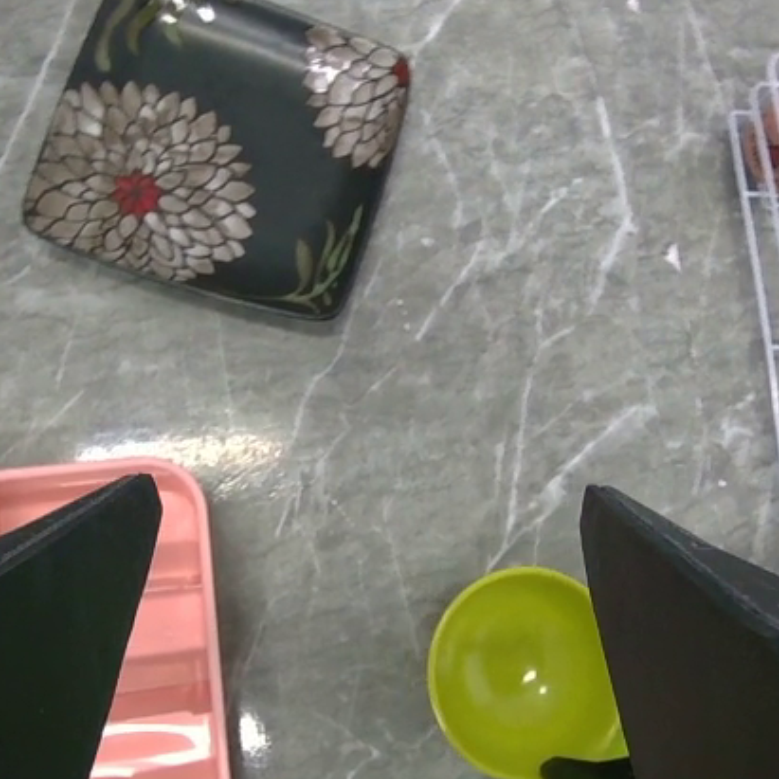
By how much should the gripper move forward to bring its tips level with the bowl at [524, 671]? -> Estimated 7.7cm.
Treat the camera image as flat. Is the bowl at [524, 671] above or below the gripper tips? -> The bowl at [524, 671] appears below the gripper tips in the camera image.
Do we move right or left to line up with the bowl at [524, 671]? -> Right, I think.
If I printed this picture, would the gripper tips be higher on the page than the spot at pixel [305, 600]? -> Yes.
